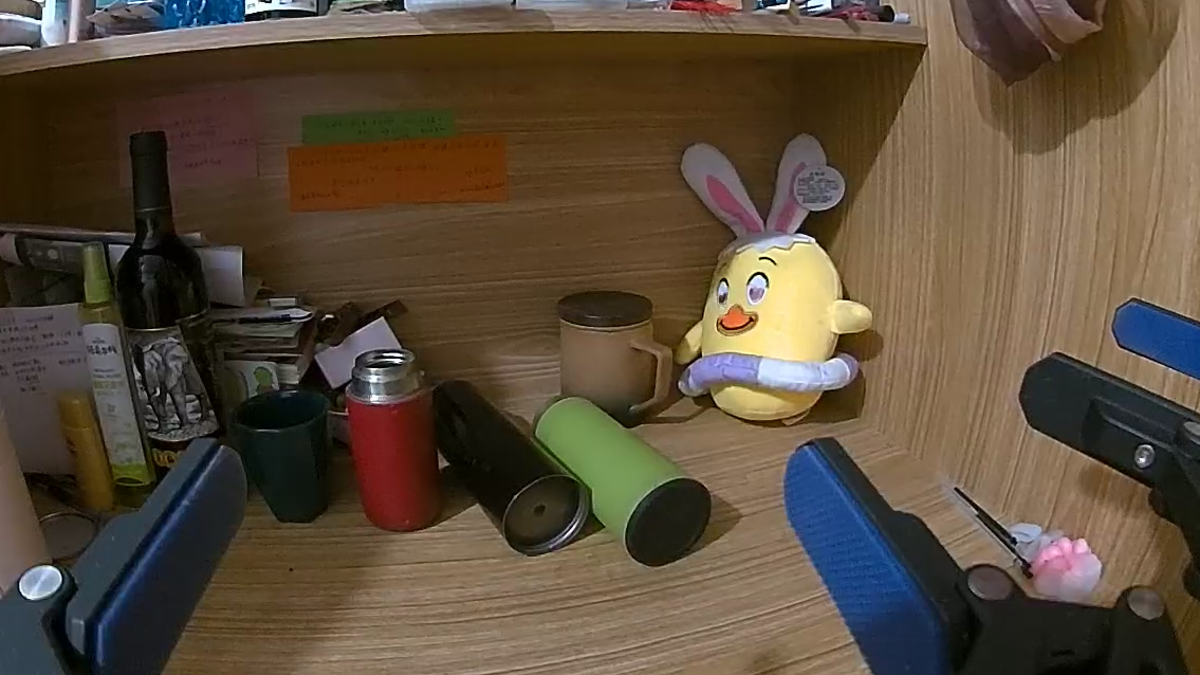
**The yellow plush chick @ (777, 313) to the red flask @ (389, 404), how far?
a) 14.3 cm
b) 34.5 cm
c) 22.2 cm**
b) 34.5 cm

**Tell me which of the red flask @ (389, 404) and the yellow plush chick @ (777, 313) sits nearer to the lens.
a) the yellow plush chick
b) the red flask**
b) the red flask

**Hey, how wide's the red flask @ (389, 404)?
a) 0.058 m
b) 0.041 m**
a) 0.058 m

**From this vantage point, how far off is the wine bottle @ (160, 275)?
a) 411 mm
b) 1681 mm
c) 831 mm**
a) 411 mm

